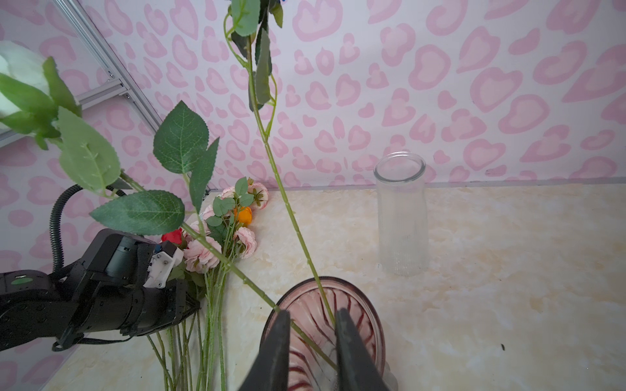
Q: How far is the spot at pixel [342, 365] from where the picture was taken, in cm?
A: It's roughly 7 cm from the lens.
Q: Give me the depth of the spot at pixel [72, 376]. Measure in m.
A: About 0.45 m.
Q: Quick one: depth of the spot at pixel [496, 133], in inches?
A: Maybe 17 in.
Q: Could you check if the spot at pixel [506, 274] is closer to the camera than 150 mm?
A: no
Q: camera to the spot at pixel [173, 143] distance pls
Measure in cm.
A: About 18 cm from the camera.
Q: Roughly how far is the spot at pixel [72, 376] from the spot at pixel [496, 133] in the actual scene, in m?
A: About 0.99 m apart.
